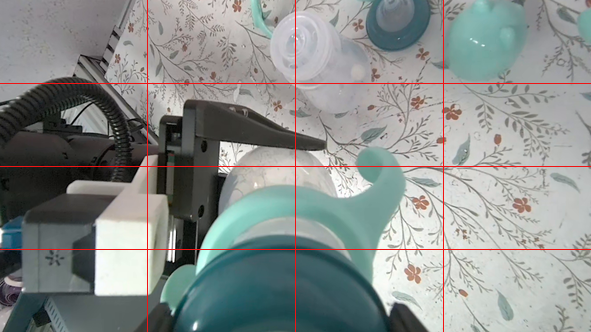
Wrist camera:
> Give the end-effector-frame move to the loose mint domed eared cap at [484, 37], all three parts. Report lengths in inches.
right 7.0 in, up 2.3 in, forward 8.6 in
